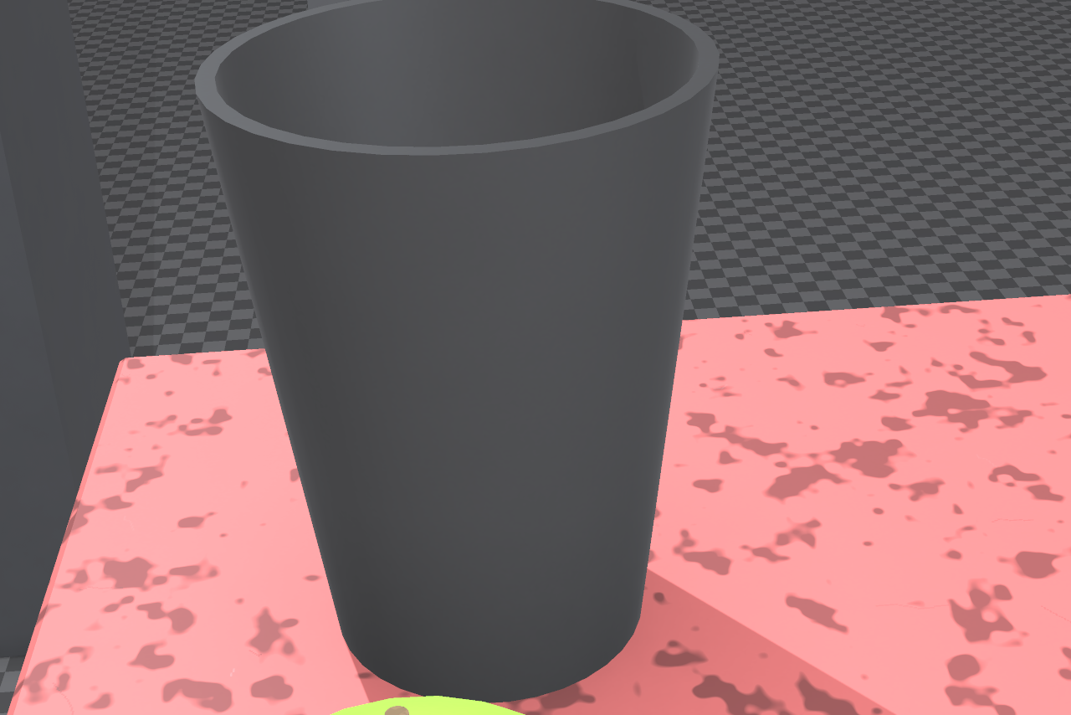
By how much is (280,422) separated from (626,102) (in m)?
0.12

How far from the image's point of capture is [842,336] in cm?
37.3

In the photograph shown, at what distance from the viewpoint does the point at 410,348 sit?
0.731 feet

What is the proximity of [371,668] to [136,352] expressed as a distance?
2.12 m

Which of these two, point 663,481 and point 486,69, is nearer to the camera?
point 486,69

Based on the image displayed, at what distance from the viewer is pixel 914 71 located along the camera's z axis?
10.802ft

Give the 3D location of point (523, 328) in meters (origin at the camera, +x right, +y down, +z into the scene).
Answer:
(-0.002, -0.004, 0.222)

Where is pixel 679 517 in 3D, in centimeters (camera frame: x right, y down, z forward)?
(2.8, 3.2, 31.0)

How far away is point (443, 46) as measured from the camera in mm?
274

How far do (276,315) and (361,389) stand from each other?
0.058 ft

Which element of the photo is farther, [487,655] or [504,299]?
[487,655]

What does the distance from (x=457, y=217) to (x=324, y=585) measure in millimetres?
108

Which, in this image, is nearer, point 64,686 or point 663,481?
point 64,686

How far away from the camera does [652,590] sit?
29.0 centimetres

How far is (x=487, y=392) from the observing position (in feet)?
0.74

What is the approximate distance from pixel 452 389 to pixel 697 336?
158 millimetres

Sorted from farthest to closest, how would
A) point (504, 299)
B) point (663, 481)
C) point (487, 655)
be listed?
1. point (663, 481)
2. point (487, 655)
3. point (504, 299)

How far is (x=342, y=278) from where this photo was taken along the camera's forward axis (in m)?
0.22

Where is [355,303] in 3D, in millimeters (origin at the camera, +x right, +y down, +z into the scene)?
(-25, -8, 221)

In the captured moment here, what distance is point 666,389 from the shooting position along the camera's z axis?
25.2 centimetres

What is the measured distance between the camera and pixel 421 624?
256 mm

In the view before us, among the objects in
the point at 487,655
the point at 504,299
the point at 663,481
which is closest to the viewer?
the point at 504,299

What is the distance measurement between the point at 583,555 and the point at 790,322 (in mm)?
145
